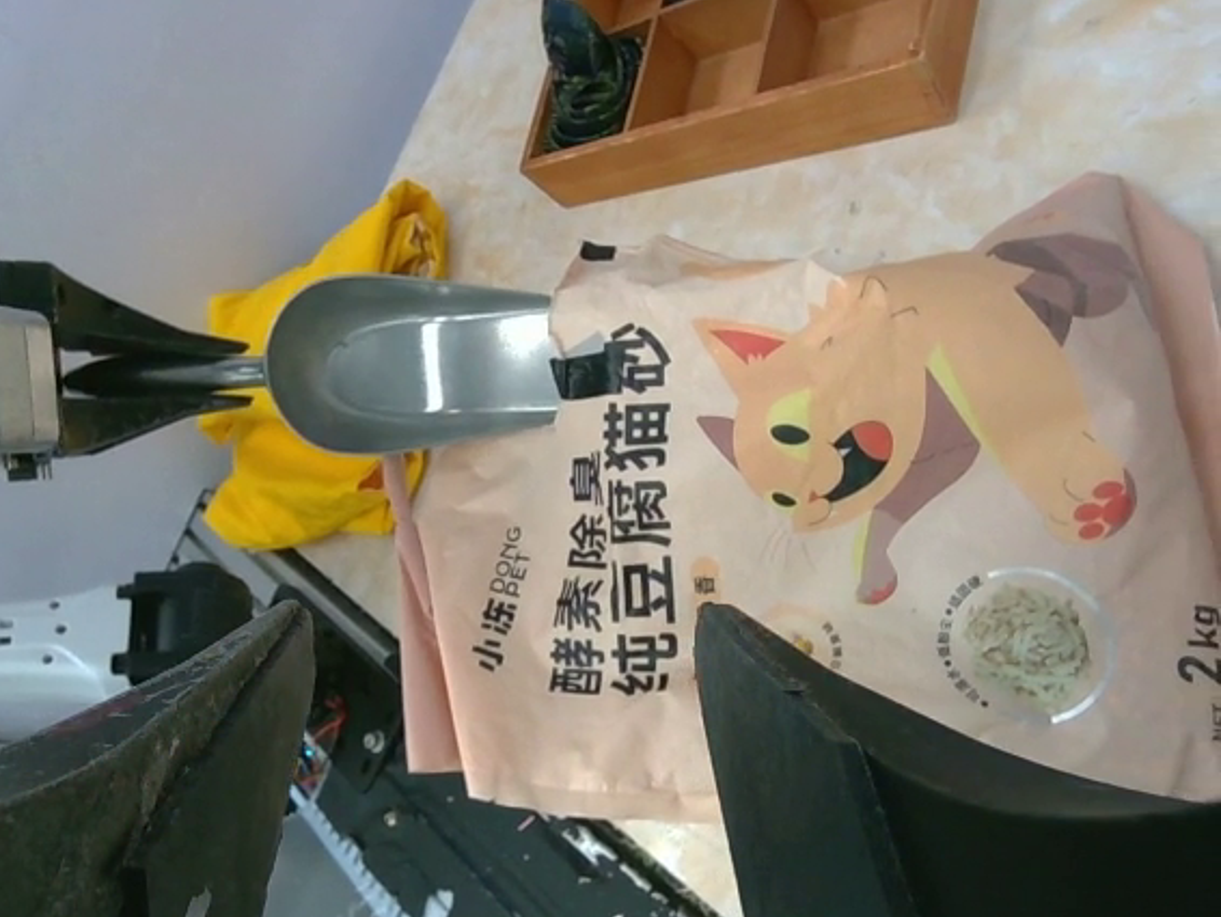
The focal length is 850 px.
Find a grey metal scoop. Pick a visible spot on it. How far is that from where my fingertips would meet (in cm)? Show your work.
Where the fingertips would meet: pixel (509, 618), depth: about 14.9 cm
Grey metal scoop: pixel (380, 361), depth: about 39.4 cm
Forward = object depth - fingertip depth = 39.4 - 14.9 = 24.5 cm
Right of the fingertips: about -6.6 cm
Down from the fingertips: about -8.6 cm
Straight-line distance = sqrt(forward^2 + right^2 + down^2) = sqrt(24.5^2 + (-6.6)^2 + (-8.6)^2) = 26.8 cm
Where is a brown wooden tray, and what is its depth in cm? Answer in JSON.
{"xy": [762, 70], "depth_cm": 44.0}
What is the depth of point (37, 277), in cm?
28.6
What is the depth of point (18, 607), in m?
0.494
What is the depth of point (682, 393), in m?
0.322
